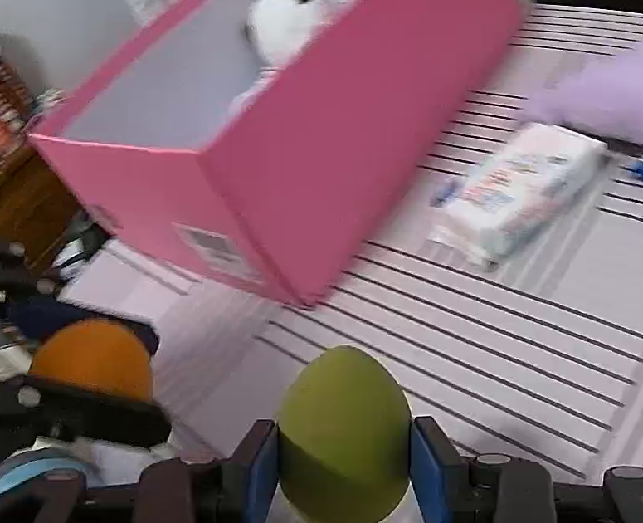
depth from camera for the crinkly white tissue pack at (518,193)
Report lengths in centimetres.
Approx. 28 centimetres.

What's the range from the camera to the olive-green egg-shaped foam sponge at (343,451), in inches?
Approx. 5 inches.

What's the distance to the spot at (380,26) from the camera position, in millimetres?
Approx. 308 millimetres.

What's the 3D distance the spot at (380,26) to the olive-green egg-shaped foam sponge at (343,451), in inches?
Approx. 10 inches.

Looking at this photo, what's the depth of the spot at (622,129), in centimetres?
Approx. 28 centimetres.

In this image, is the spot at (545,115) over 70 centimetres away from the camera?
No.

